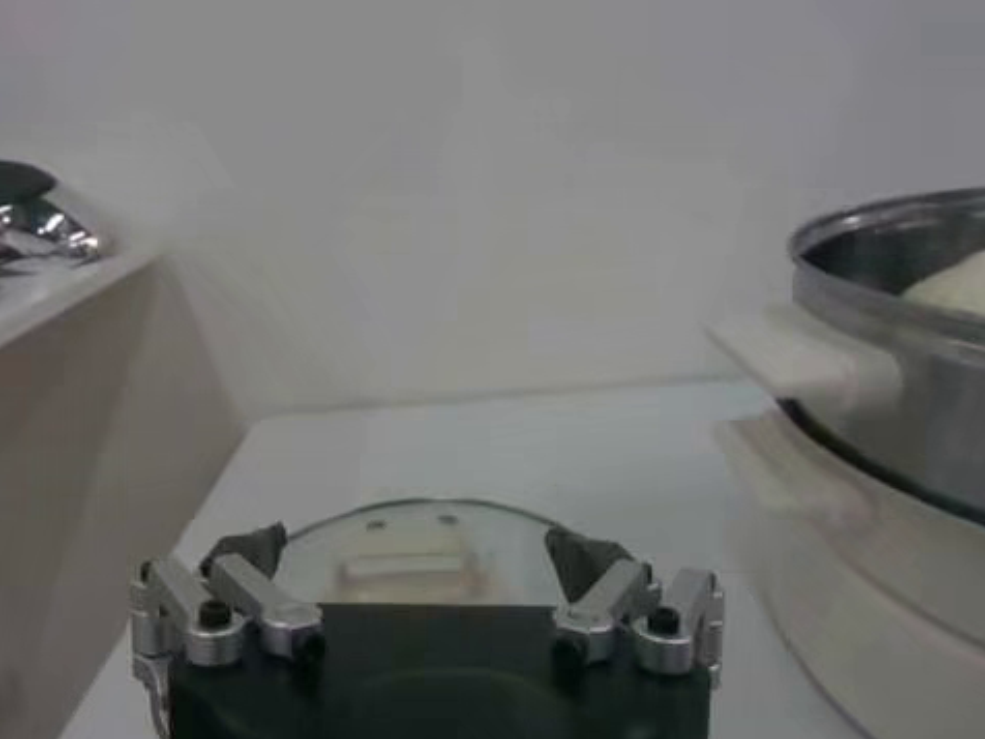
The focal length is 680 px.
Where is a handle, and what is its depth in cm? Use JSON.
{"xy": [808, 361], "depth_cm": 26.8}
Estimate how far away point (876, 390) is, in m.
0.254
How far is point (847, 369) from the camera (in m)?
0.257
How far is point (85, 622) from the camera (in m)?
0.911
